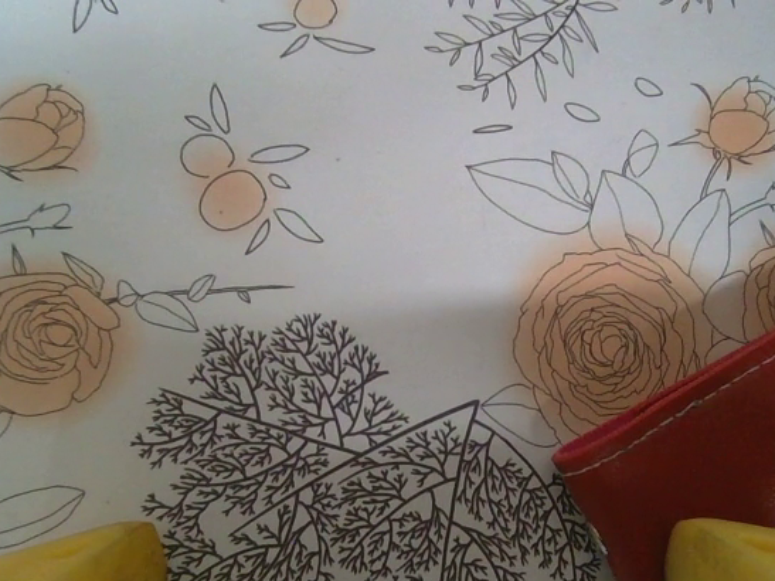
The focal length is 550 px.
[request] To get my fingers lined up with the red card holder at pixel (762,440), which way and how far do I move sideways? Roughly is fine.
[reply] 6 centimetres right
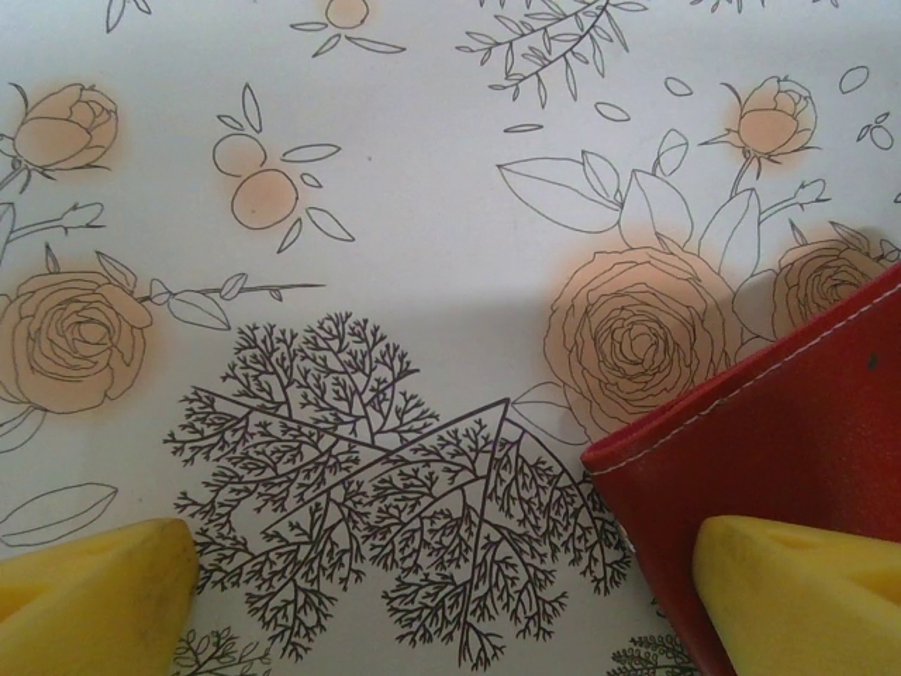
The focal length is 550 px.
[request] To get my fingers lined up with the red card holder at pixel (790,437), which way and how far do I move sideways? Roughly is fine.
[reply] 6 centimetres right
